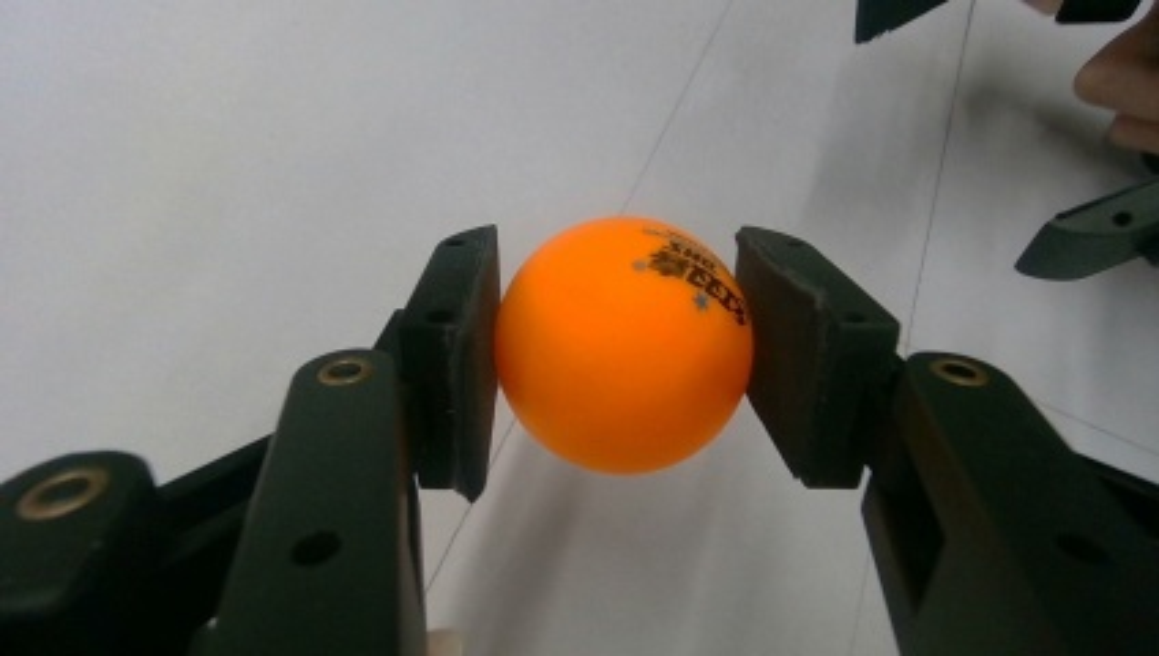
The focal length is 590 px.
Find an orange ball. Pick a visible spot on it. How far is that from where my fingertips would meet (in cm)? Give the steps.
Where the fingertips would meet: at (604, 302), depth ≈ 10.8 cm
Orange ball: at (624, 326), depth ≈ 8.1 cm
Forward = object depth - fingertip depth = 8.1 - 10.8 = -2.7 cm
Right of the fingertips ≈ 0.2 cm
Down from the fingertips ≈ 0.4 cm
Straight-line distance = √(forward² + right² + down²) = √((-2.7)² + 0.2² + 0.4²) = 2.7 cm
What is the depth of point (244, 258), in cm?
15.9
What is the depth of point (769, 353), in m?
0.098
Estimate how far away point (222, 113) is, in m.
0.182
